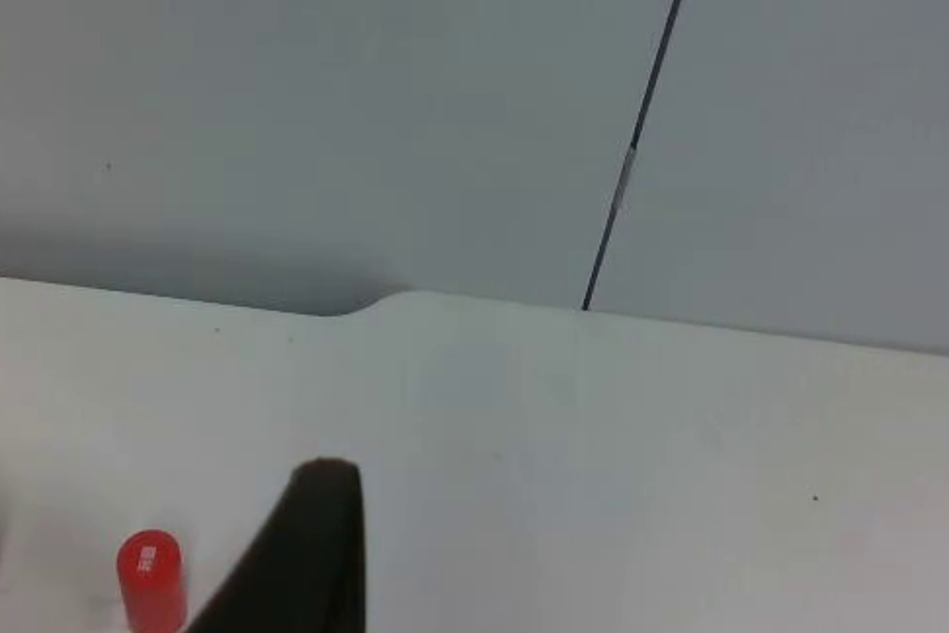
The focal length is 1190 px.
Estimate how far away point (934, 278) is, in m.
0.692
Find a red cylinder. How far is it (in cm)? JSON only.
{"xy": [153, 583], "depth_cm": 54.6}
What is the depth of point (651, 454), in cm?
68.3
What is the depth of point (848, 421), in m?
0.709
